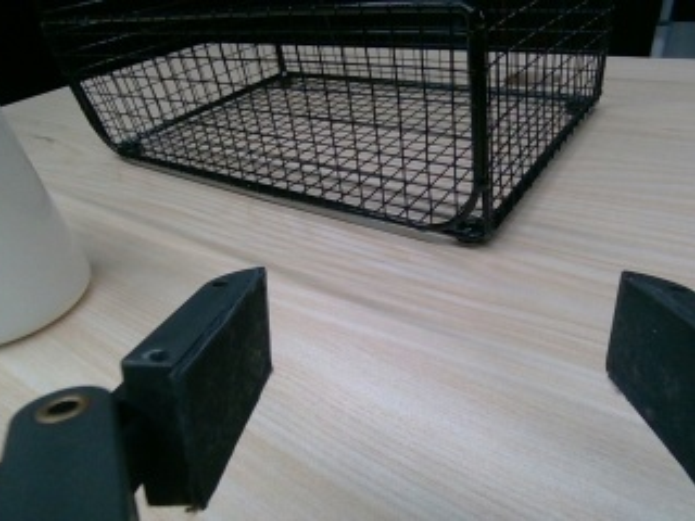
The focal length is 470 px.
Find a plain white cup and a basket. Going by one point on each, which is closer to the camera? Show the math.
Plain white cup: at (11, 265), depth ≈ 19.0 cm
Basket: at (387, 111), depth ≈ 38.9 cm
Compare the depths: 19.0 < 38.9
Closer: plain white cup
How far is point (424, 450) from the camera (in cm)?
14.6
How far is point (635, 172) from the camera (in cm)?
27.0
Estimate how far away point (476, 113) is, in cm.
18.3
